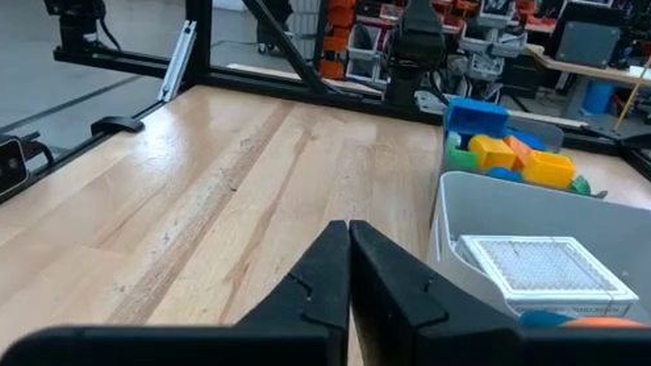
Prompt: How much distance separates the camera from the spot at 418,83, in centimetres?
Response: I'd estimate 71 cm.

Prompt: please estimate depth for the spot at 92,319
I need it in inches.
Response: Roughly 11 in.

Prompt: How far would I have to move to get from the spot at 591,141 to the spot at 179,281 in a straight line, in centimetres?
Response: 70 cm or so.

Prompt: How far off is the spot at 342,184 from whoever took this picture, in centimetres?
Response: Around 50 cm.

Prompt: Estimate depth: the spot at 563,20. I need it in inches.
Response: About 84 in from the camera.

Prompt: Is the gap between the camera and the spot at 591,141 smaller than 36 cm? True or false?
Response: false

